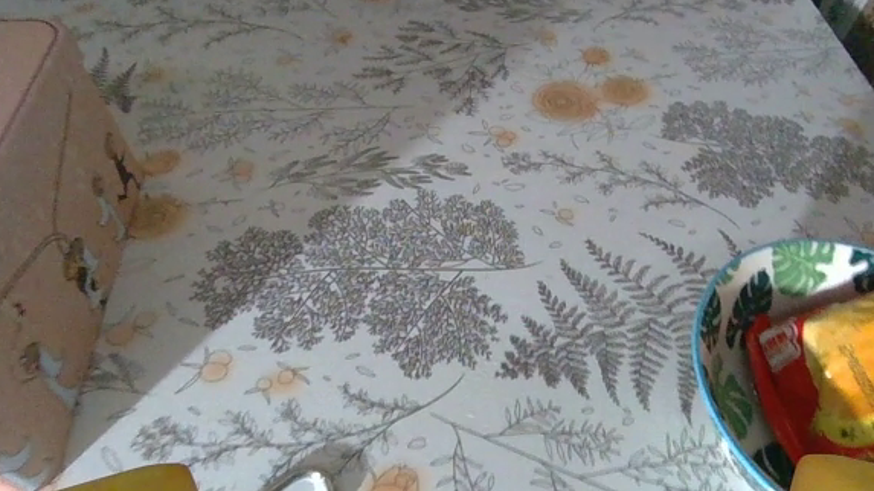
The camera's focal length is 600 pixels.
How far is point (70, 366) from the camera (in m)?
0.233
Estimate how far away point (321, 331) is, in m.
0.265
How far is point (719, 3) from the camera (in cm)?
45.2
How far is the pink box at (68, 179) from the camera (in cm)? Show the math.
True span ≈ 16.4 cm
Endpoints: (68, 34), (68, 433)
Span in pixels = 433 - 34 = 399 px
Depth = focal length · true span / span in pixels = 600 · 16.4 / 399 = 24.7 cm
